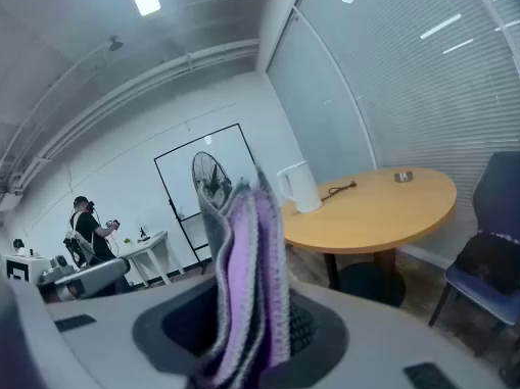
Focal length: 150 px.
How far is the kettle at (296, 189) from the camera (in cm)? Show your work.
Real span ≈ 18.0 cm
Endpoints: (283, 195), (315, 183)
Span in the image = √((315 - 283)² + (195 - 183)²) = 34 px
Depth = focal length × real span / span in the image = 150 × 18.0 / 34 = 79.4 cm
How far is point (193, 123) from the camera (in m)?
2.12
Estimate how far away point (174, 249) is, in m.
2.28
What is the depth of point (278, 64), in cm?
155.6
